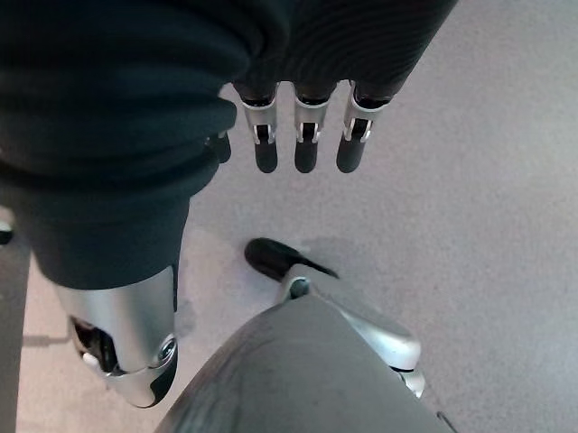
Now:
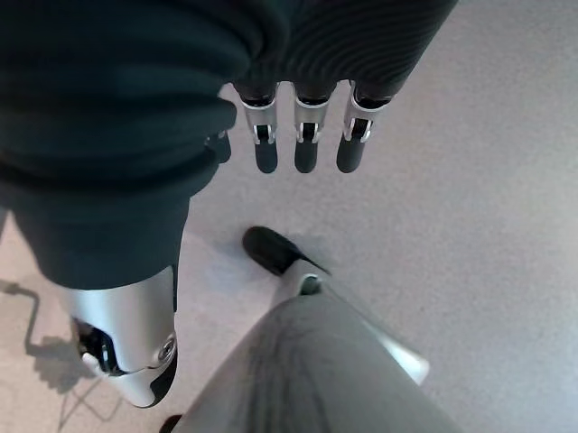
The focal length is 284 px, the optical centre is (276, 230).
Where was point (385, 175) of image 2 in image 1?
[369, 164]
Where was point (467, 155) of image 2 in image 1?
[447, 127]
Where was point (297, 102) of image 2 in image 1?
on the gripper
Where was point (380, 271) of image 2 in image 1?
[385, 258]
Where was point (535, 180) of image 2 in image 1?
[523, 136]
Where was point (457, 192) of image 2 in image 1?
[445, 165]
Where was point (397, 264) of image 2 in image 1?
[401, 248]
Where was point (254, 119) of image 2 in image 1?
on the gripper
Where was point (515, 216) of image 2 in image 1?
[510, 176]
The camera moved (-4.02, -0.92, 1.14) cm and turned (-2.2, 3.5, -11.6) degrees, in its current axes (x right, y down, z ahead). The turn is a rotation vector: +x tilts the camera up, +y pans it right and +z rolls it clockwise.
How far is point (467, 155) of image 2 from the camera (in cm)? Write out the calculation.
Same point in image 1: (447, 127)
Lens distortion: small
Corrected for the turn = (447, 127) rotated by (2.2, -3.5, 11.6) degrees = (444, 153)
Disparity in x = 444 - 467 = -23 px
Pixels from centre = 444 - 276 = 168 px
Depth = (focal length * move right - pixels from centre * move ahead) / disparity = (284 * (-4.02) - 168 * 1.14) / (-23) = (-1141.68 - 191.52) / (-23) = -1333.2 / (-23) = 58.0 cm
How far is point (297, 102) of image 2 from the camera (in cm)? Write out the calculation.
Same point in image 1: it moves with the camera, so can't triangulate
Depth ≈ 15.3 cm
